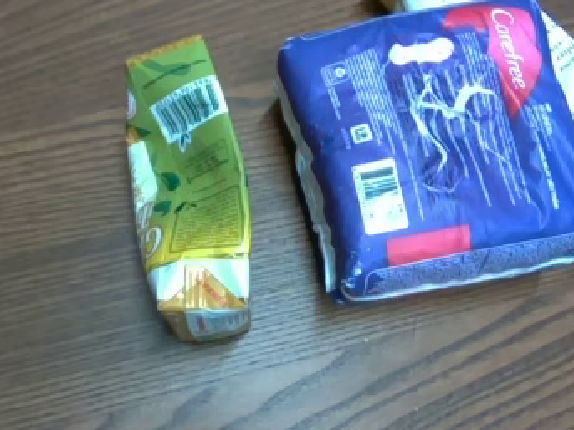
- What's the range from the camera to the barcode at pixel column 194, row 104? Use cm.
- Roughly 24.3 cm.
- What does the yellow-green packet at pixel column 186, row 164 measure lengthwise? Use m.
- Roughly 0.136 m at its longest.
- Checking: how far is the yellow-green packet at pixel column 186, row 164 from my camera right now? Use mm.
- Looks like 250 mm.
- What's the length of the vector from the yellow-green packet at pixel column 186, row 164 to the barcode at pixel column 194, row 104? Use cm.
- I'd say 2.7 cm.
